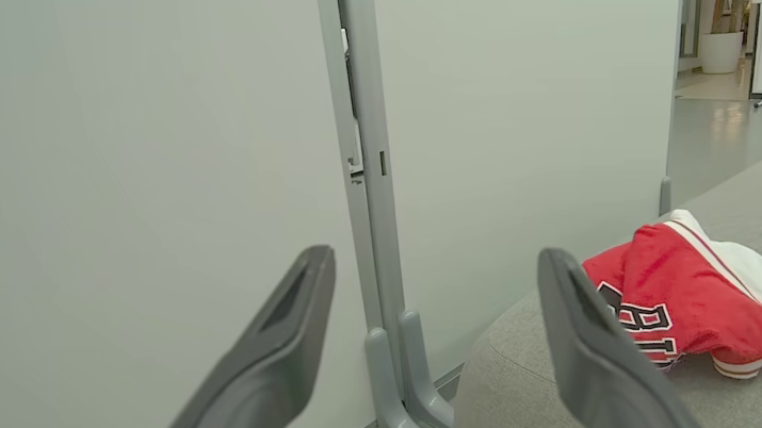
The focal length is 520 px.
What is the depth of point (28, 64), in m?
0.442
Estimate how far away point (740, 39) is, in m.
4.137
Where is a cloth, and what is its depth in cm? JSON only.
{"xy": [687, 287], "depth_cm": 44.5}
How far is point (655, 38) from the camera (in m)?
1.200
